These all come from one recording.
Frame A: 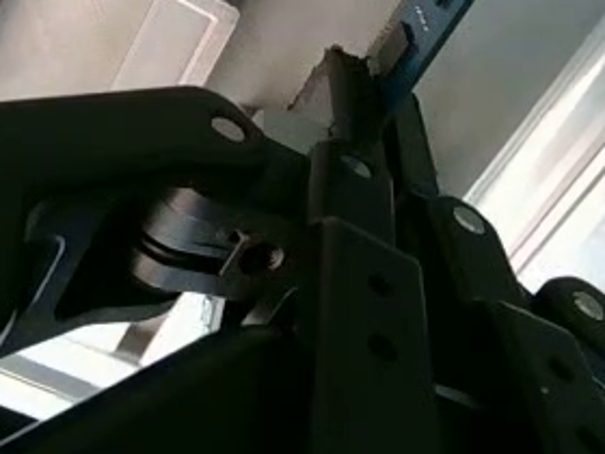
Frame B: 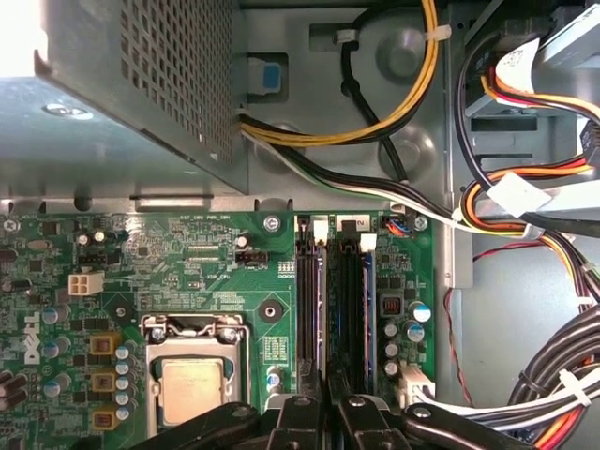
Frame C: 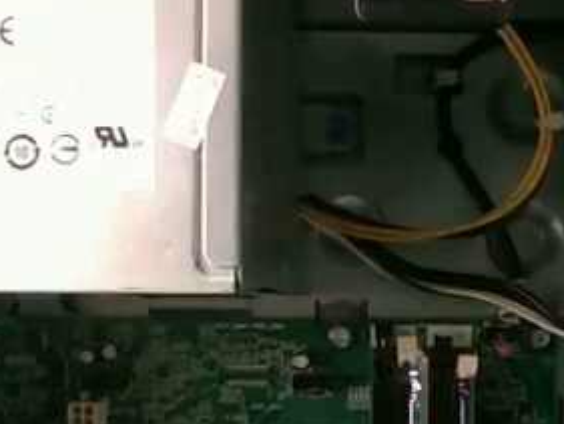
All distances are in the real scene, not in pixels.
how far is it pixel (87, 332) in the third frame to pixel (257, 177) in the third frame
Straight line: 14.8 centimetres.
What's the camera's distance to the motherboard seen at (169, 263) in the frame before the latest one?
Around 18.5 centimetres.
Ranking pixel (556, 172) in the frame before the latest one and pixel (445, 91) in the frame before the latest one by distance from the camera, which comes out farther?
Pixel (445, 91) in the frame before the latest one, by depth.
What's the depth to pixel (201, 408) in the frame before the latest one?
Roughly 17.8 centimetres from the viewpoint.
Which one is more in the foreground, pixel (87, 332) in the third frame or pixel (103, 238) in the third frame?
That would be pixel (103, 238) in the third frame.
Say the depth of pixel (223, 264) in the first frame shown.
About 11.7 centimetres.
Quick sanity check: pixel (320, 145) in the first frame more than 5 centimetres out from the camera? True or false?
true
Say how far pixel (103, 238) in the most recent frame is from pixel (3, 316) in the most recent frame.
Roughly 17.2 centimetres in a straight line.
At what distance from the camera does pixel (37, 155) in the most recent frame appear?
Maybe 15.7 centimetres.
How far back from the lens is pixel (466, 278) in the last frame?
28.3 centimetres or so.
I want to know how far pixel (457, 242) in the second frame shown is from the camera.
It's about 18.7 centimetres away.
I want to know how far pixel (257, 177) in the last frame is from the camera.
Its depth is about 17.6 centimetres.
